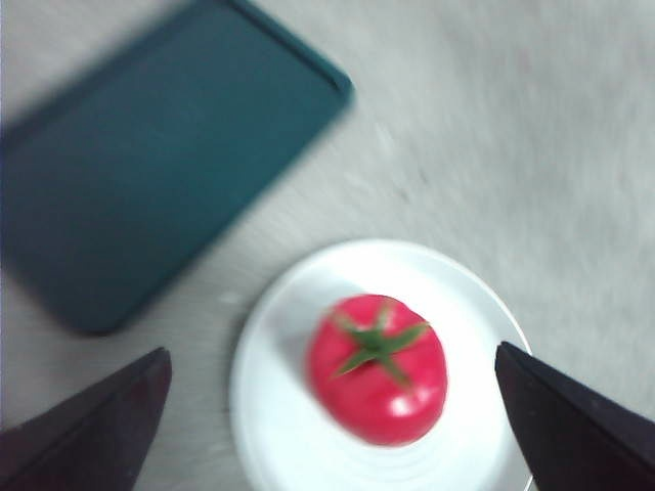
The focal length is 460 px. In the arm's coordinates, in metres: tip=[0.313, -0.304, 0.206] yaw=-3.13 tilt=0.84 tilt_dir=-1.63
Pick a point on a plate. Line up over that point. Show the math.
Plate: pixel (294, 449)
Going straight down, the gripper lands at: (317, 430)
Error right in the picture ≈ -0.014 m
Error up in the picture ≈ -0.011 m
Picture right, in the arm's axes = (cos(yaw), sin(yaw)) = (cos(-3.13), sin(-3.13)) = (-1.000, -0.012)
Picture up, in the arm's axes = (-sin(yaw), cos(yaw)) = (0.012, -1.000)
Move = error right * picture right + error up * picture up = -0.014 * (-1.000, -0.012) + (-0.011) * (0.012, -1.000) = (0.014, 0.011) m
New position = tip + move = (0.313, -0.304) + (0.014, 0.011) = (0.327, -0.293) m
Distance to move = sqrt(0.014^2 + 0.011^2) = 0.018 m
Lined up to begin with (within 0.02 m)? 0.018 < 0.02, so yes
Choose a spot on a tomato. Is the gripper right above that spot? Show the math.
Tomato: pixel (376, 360)
Going straight down, the gripper lands at: (317, 430)
Error right in the picture ≈ 0.027 m
Error up in the picture ≈ 0.027 m
Picture right, in the arm's axes = (cos(yaw), sin(yaw)) = (cos(-3.13), sin(-3.13)) = (-1.000, -0.012)
Picture up, in the arm's axes = (-sin(yaw), cos(yaw)) = (0.012, -1.000)
Move = error right * picture right + error up * picture up = 0.027 * (-1.000, -0.012) + 0.027 * (0.012, -1.000) = (-0.027, -0.027) m
New position = tip + move = (0.313, -0.304) + (-0.027, -0.027) = (0.286, -0.331) m
Distance to move = sqrt((-0.027)^2 + (-0.027)^2) = 0.038 m
Lined up (within 0.02 m)? 0.038 >= 0.02, so no
